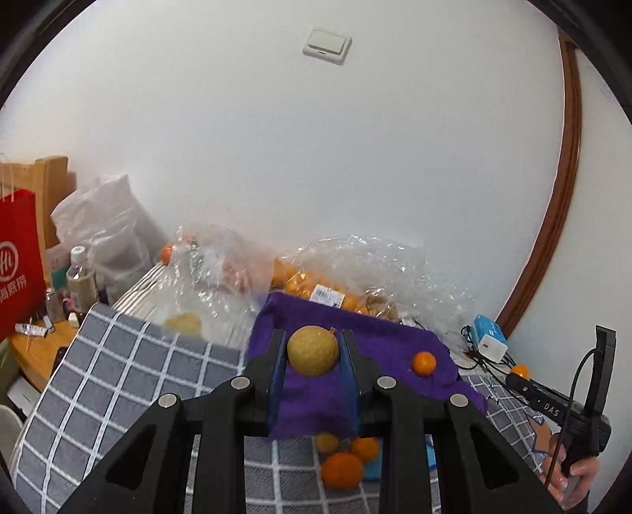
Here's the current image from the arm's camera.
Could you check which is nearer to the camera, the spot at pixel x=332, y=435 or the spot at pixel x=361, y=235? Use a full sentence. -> In this photo, of the spot at pixel x=332, y=435 and the spot at pixel x=361, y=235, the one closer to the camera is the spot at pixel x=332, y=435.
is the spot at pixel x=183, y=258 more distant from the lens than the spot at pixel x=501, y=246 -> No.
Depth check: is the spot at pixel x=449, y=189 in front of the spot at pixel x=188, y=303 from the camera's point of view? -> No.
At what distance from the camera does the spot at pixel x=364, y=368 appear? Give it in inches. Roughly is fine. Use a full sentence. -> The photo places the spot at pixel x=364, y=368 at a depth of 3 inches.
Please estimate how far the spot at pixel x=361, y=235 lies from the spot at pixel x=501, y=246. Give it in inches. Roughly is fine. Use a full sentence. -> The distance of the spot at pixel x=361, y=235 from the spot at pixel x=501, y=246 is about 17 inches.
